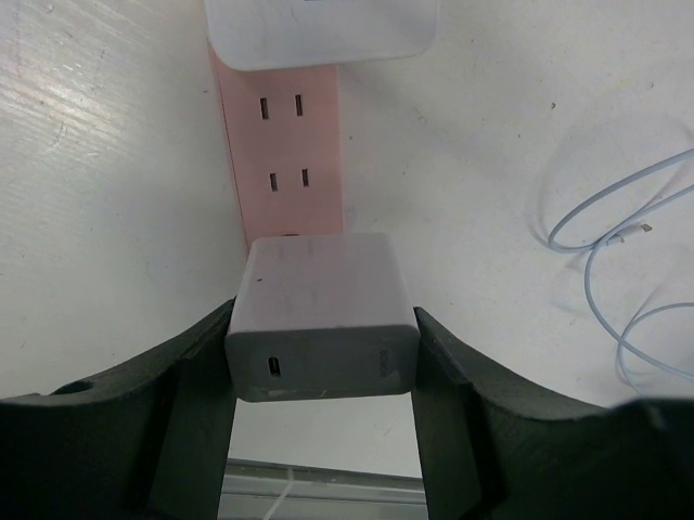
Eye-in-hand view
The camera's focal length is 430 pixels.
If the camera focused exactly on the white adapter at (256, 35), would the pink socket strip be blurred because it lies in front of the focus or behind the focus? behind the focus
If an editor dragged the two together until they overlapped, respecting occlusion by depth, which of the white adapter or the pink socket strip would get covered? the pink socket strip
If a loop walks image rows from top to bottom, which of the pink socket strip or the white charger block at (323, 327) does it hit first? the pink socket strip
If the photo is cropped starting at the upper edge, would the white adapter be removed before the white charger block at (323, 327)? yes
